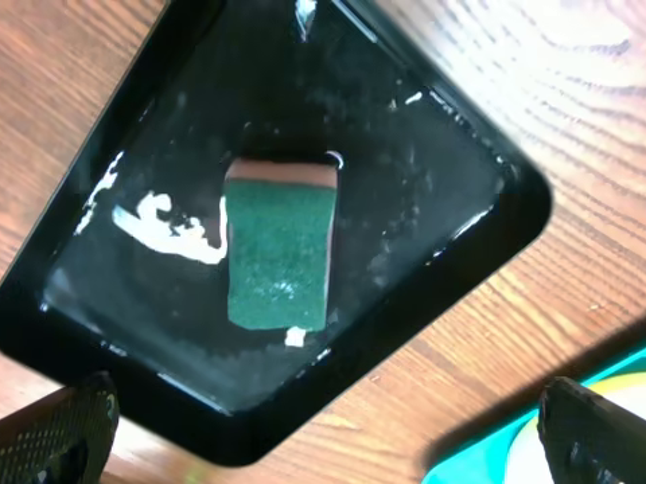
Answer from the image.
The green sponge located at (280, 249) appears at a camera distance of 224 mm.
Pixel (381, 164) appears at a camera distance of 231 mm.
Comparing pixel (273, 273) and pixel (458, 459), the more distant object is pixel (458, 459).
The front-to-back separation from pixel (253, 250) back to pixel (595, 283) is 41 mm.
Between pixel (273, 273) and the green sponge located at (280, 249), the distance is 15 mm.
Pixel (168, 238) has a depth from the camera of 256 mm.
